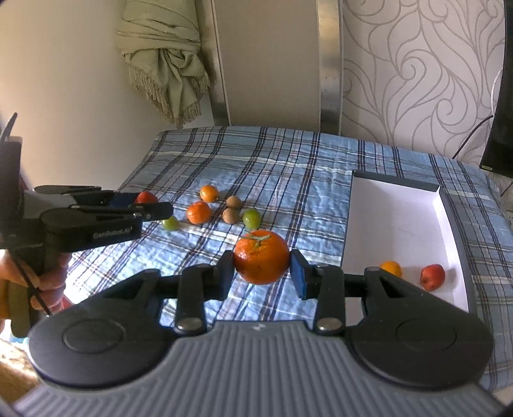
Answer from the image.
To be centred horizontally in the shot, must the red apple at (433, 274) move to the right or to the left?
left
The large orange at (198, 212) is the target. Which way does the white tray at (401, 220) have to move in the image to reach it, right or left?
left
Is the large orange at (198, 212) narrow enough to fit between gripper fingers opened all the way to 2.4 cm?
no
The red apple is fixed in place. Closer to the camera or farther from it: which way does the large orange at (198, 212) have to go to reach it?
closer
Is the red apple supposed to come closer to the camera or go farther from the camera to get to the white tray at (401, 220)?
farther
